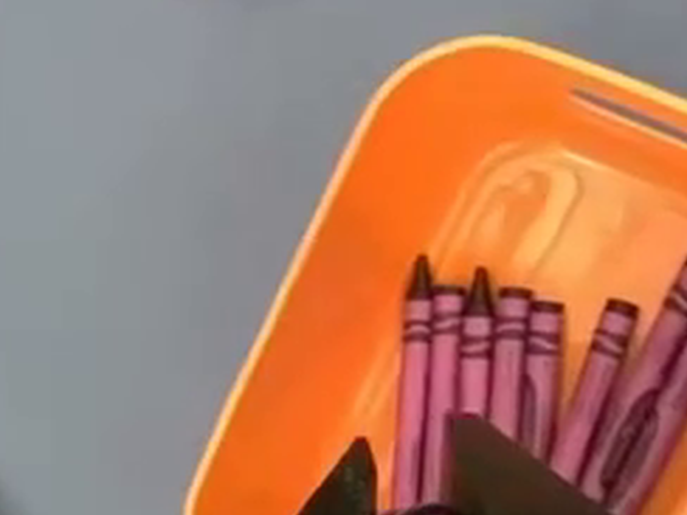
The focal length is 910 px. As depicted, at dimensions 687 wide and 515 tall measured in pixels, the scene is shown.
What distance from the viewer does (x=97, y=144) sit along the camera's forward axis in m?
0.312

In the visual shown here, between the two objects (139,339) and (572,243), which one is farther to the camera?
(139,339)

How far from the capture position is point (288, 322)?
221mm

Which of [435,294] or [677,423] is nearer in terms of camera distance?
[677,423]

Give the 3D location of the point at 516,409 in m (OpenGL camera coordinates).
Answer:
(0.045, -0.040, -0.243)

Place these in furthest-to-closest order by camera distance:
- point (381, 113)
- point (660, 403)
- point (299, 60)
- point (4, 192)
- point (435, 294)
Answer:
point (4, 192), point (299, 60), point (435, 294), point (660, 403), point (381, 113)

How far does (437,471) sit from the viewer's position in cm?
8.9

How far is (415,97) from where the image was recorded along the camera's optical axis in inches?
8.39

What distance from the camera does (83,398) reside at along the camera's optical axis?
0.310m

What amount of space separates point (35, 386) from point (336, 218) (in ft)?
0.522

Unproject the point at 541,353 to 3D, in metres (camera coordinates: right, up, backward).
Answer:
(0.052, -0.025, -0.242)

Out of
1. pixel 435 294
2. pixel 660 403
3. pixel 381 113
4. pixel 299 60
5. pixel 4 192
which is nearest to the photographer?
pixel 381 113

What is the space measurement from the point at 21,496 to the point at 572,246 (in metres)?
0.211

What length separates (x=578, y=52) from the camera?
0.253 meters

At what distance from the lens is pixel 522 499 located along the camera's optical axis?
0.082 m

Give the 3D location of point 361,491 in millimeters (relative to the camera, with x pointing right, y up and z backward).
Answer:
(2, -22, -84)

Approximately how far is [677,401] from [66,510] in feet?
0.672

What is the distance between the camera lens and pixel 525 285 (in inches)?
9.87

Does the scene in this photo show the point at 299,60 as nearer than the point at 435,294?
No

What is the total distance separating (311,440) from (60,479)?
0.359 feet

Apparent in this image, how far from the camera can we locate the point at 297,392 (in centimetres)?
23.8

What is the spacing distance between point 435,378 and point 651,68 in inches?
3.91

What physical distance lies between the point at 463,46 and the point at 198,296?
0.132 m
